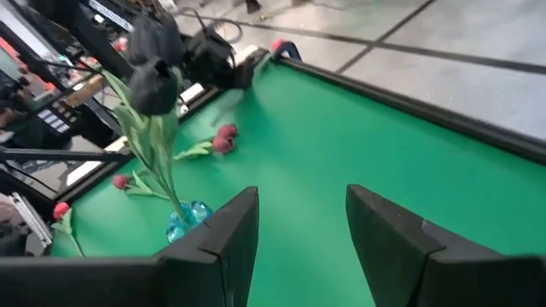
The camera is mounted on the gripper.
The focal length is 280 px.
**Let me know whether pixel [469, 38] is farther from the camera than 200 inches.
A: No
B: Yes**
A

**the camera and pixel [382, 187] less than 30 inches apart?
A: Yes
B: No**
A

**Roughly how far is pixel [382, 187] from pixel [330, 237] in the actual scene?
A: 16.9 inches
B: 6.5 inches
C: 4.0 inches
D: 10.5 inches**
C

**Straight-line distance, pixel [261, 145] to pixel [292, 228]?
A: 12.7 inches
B: 19.2 inches
C: 28.9 inches
D: 8.4 inches**
D

